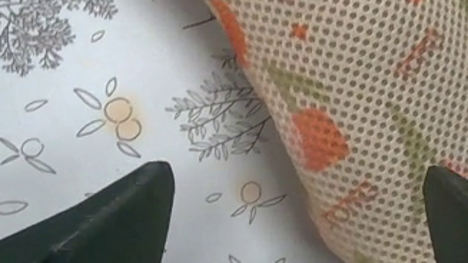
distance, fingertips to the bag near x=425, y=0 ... 8.3 cm
